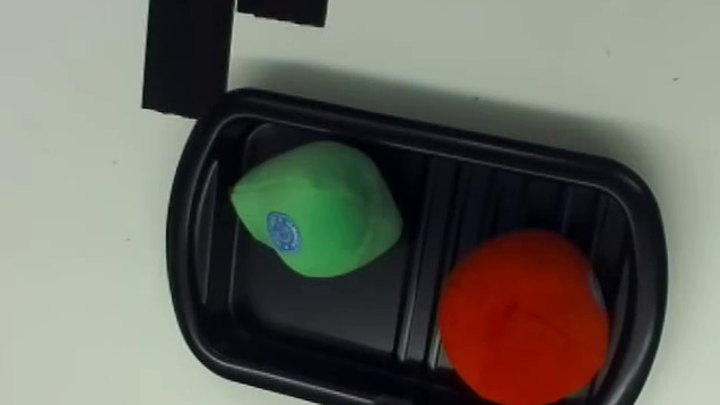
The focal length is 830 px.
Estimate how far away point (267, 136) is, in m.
0.423
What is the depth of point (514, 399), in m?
0.378
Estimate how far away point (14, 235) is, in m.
0.489
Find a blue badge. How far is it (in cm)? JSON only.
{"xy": [282, 226], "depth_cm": 38.1}
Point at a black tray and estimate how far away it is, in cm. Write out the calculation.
Location: (317, 339)
Edge pixels: (168, 228), (660, 329)
Apparent size = √((660 - 168)² + (329 - 228)²) = 502 px
Physical size ≈ 25.4 cm
Distance from the camera = focal length · physical size / apparent size = 830 · 25.4 / 502 = 42.0 cm
